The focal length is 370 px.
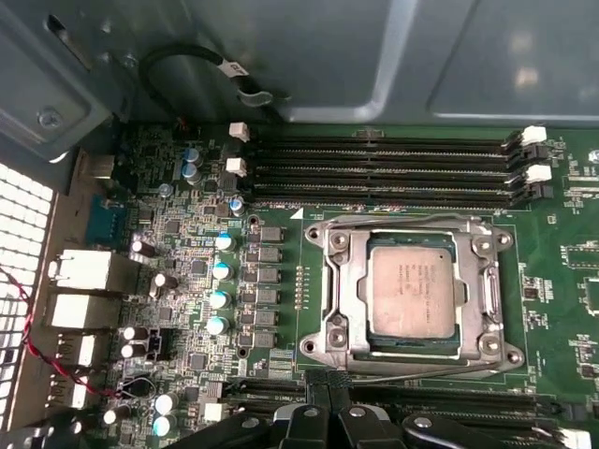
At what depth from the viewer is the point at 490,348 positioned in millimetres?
166

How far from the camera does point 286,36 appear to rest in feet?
0.50

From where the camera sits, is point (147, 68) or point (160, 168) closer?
point (147, 68)

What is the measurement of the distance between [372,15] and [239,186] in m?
0.09

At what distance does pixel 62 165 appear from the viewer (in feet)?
0.55

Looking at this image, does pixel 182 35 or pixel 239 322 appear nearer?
pixel 182 35

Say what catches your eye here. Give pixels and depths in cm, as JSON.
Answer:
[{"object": "silvery-grey square cpu", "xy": [414, 289], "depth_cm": 17.2}]

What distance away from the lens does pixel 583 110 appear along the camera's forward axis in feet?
0.61

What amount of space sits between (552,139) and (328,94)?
0.400 ft

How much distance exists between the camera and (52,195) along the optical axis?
163 mm

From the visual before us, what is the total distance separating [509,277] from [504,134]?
0.251ft

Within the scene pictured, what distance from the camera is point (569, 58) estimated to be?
0.15 m

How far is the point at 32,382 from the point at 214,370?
75mm

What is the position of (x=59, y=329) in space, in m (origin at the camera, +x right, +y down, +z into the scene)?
(-0.107, 0.045, 0.163)

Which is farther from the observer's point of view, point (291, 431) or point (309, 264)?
point (309, 264)

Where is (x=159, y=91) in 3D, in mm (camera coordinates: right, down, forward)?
(-69, -69, 182)

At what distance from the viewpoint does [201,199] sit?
0.20m

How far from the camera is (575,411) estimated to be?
14.6 cm
